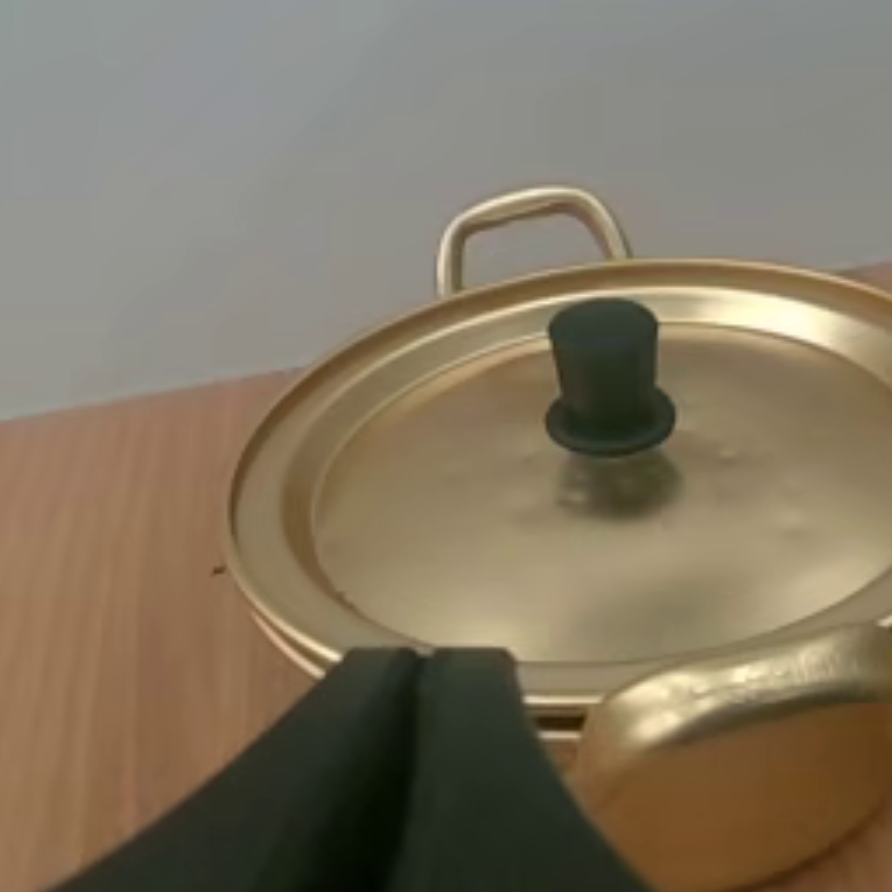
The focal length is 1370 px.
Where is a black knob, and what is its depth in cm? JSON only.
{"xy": [606, 411], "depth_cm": 28.3}
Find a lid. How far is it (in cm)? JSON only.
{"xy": [725, 456], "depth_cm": 28.4}
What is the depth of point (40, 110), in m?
0.442
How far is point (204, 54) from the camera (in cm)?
44.1
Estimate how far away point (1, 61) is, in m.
0.432
